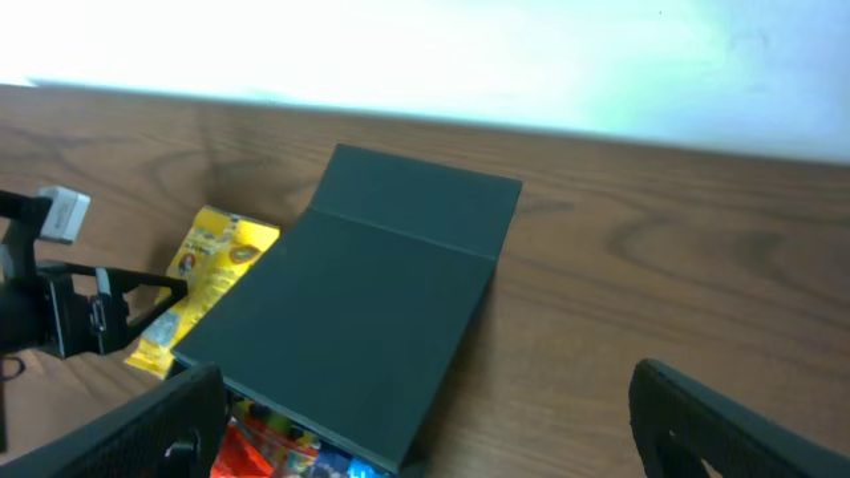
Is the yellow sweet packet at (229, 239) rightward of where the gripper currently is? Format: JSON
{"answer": false}

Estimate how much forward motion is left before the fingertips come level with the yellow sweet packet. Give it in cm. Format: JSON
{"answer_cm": 31.7}

